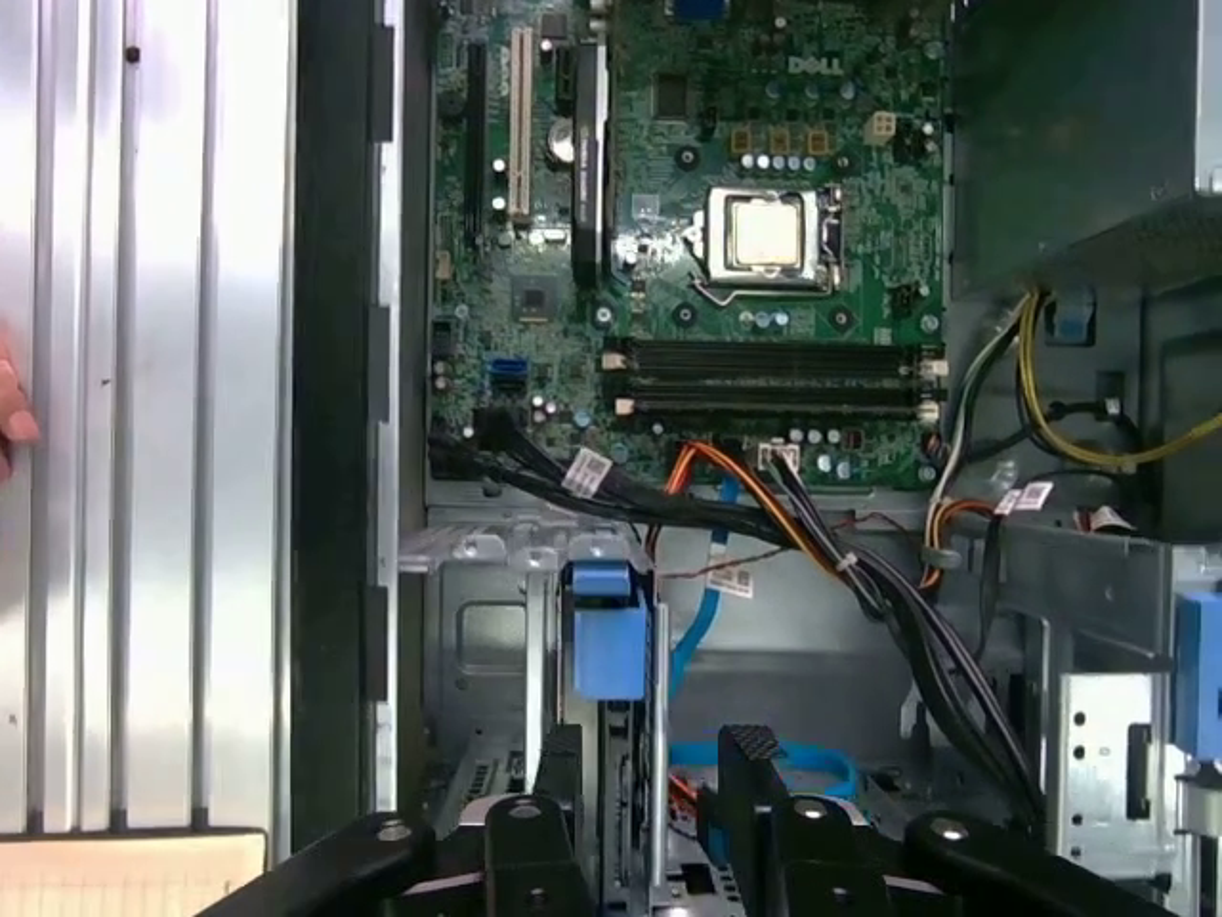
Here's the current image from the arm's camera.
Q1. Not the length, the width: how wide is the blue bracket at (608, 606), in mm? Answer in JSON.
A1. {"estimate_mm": 22}

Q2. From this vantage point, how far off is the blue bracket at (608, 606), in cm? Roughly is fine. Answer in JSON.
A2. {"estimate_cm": 22}

